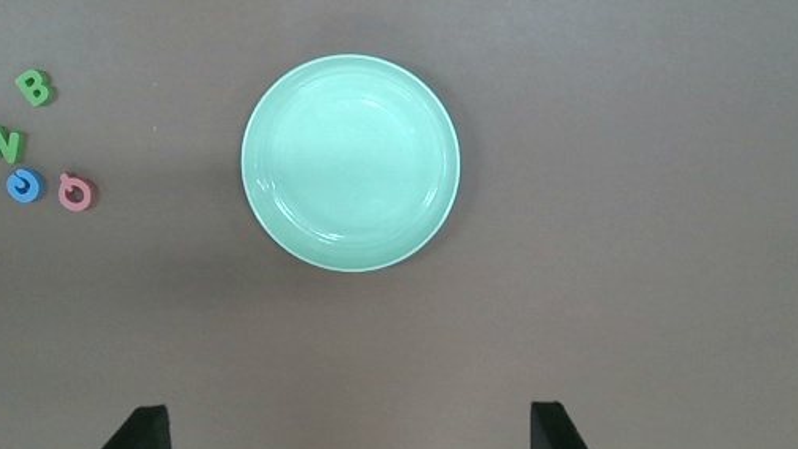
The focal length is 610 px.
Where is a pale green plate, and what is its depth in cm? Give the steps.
Pixel: (350, 141)
Endpoints: (242, 162), (459, 162)
Span in pixels = 459 - 242 = 217 px
True span ~ 19.7 cm
Depth = focal length * true span / span in pixels = 610 * 19.7 / 217 = 55.4 cm
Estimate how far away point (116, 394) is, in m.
0.64
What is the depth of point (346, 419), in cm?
62.9
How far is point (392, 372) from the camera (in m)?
0.62
